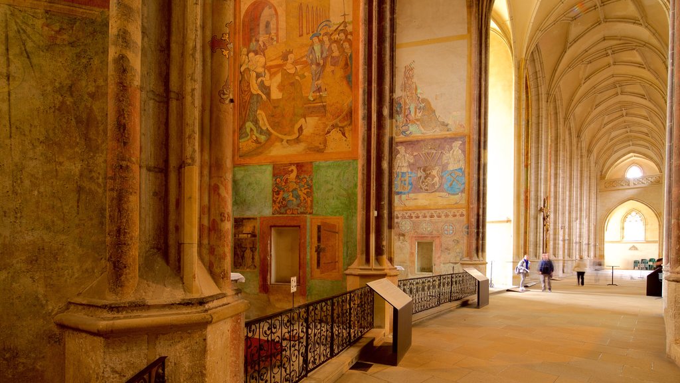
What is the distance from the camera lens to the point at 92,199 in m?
2.96

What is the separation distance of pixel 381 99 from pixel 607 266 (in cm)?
4388

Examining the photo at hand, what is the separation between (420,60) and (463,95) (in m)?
2.00

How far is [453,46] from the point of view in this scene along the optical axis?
1455 cm

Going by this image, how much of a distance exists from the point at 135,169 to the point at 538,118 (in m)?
25.7

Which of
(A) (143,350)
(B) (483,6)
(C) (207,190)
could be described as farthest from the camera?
(B) (483,6)

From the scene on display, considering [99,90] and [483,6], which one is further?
[483,6]

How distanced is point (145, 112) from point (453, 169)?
12.3m

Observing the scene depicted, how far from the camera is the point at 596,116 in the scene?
37.3 metres

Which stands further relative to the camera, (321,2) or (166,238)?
(321,2)

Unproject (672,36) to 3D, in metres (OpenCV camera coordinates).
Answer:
(7.05, -3.27, 8.99)

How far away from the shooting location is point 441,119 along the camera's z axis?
14414mm

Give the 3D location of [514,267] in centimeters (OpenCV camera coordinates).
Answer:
(757, 330, 1842)

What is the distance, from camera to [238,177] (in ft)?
31.0

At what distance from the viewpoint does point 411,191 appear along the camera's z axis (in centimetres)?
1478

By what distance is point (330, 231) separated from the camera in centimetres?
839

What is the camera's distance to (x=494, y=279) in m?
18.4

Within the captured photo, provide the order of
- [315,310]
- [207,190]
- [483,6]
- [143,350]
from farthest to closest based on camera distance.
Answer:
[483,6]
[315,310]
[207,190]
[143,350]

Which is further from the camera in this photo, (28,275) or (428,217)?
(428,217)

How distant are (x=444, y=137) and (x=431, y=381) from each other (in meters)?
10.6

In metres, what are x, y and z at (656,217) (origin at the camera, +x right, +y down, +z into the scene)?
(31.85, 2.64, 42.69)

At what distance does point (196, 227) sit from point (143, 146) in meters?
0.65

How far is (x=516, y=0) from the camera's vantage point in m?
18.9
